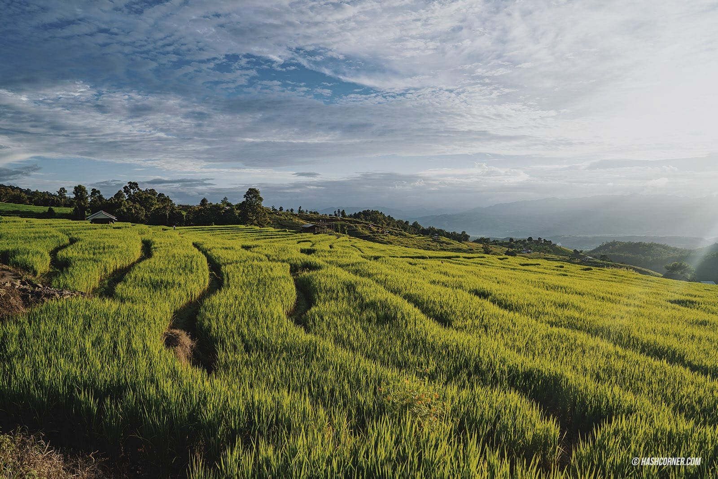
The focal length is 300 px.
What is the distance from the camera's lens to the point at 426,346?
214 inches

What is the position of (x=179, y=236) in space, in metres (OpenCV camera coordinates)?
(-15.35, -0.23, 25.80)

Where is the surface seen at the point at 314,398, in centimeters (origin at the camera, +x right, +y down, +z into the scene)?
(-52, 188, 357)

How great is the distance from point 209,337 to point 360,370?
3137 mm

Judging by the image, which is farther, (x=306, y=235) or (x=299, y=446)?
(x=306, y=235)

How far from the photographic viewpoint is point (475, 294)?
1112cm

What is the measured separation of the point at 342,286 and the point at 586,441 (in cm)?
708

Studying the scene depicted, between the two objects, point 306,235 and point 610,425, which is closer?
point 610,425

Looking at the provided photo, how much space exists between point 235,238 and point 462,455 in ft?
106

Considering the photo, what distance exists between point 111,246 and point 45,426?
13885mm

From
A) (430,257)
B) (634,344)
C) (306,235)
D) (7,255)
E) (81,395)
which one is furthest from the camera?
(306,235)

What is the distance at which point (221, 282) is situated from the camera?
1063 centimetres

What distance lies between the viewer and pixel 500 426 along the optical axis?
320cm

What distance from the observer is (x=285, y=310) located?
7625 millimetres

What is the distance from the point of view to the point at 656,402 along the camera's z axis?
4.15m

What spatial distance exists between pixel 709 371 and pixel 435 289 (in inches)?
251

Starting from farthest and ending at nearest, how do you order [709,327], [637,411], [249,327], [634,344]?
[709,327], [634,344], [249,327], [637,411]

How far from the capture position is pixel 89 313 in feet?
18.7

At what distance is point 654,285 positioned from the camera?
2083 centimetres

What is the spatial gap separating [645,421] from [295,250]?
18.1 meters

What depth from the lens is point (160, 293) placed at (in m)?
7.60

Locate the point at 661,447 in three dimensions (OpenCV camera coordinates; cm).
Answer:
(303, 208, 302)

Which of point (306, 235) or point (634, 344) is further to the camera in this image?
point (306, 235)
